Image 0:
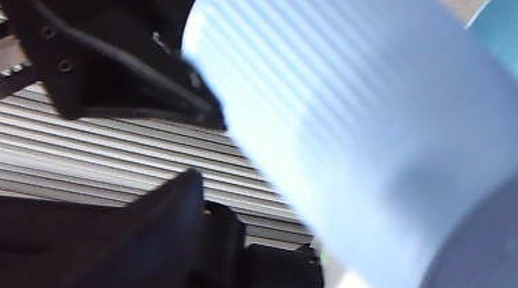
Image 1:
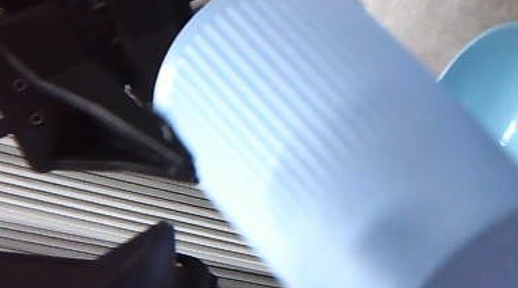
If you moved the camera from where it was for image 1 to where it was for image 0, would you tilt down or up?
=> down
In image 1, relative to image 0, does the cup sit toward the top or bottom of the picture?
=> bottom
